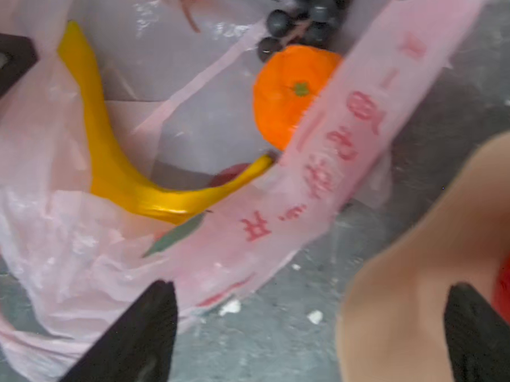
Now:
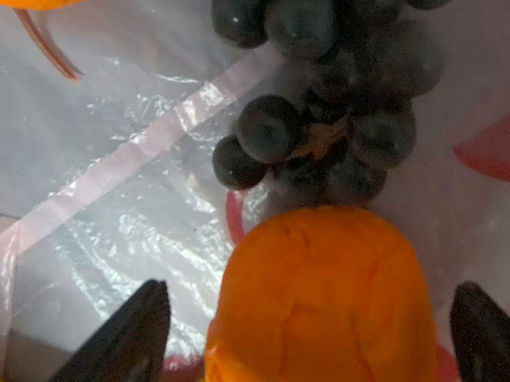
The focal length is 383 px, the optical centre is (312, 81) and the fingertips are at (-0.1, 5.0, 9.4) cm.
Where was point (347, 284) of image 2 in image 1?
[307, 61]
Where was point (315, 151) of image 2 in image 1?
[297, 32]
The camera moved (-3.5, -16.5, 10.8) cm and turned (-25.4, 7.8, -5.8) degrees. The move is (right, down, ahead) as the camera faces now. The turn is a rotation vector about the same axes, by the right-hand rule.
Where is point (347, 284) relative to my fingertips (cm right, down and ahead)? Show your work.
Match in image 1: (307, 61)
Lens distortion: small
Corrected for the turn = (307, 61) rotated by (25.4, -7.8, 5.8) degrees = (261, -131)
Disparity in y = -131 - 284 = -415 px
Pixels from centre = -131 - 81 = -212 px
Depth = (focal length * move down - pixels from centre * move ahead) / disparity = (383 * (-16.5) - (-212) * 10.8) / (-415) = (-6319.5 - (-2289.6)) / (-415) = -4029.9 / (-415) = 9.7 cm
Right of the camera ≈ 0.9 cm
Down from the camera ≈ 4.9 cm
From the fingertips = (right, down, depth) - fingertips = (0.9, 4.9, 9.7) - (-0.1, 5.0, 9.4) = (1.0, -0.1, 0.3) cm
Would closing now pinch that exact spot? yes
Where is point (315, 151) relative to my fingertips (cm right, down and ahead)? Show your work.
Match in image 1: (297, 32)
Lens distortion: small
Corrected for the turn = (297, 32) rotated by (25.4, -7.8, 5.8) degrees = (252, -172)
Disparity in y = -172 - 151 = -323 px
Pixels from centre = -172 - 81 = -253 px
Depth = (focal length * move down - pixels from centre * move ahead) / disparity = (383 * (-16.5) - (-253) * 10.8) / (-323) = (-6319.5 - (-2732.4)) / (-323) = -3587.1 / (-323) = 11.1 cm
Right of the camera = (x - centre x) * depth / focal length = (315 - 312) * 11.1 / 383 = 0.1 cm
Down from the camera = (y - centre y) * depth / focal length = (151 - 81) * 11.1 / 383 = 2.0 cm
From the fingertips = (right, down, depth) - fingertips = (0.1, 2.0, 11.1) - (-0.1, 5.0, 9.4) = (0.2, -3.0, 1.7) cm
Would closing now pinch that exact spot? no
